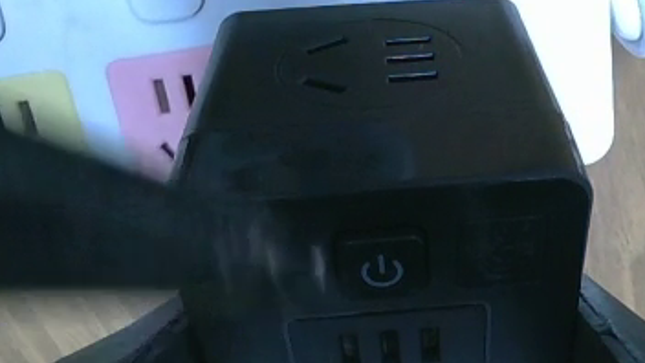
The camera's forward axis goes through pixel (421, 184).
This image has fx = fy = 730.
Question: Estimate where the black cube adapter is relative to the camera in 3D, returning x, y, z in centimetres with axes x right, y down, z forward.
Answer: (-0.3, -0.7, 10.5)

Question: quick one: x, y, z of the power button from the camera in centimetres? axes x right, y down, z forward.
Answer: (-0.5, 1.1, 10.3)

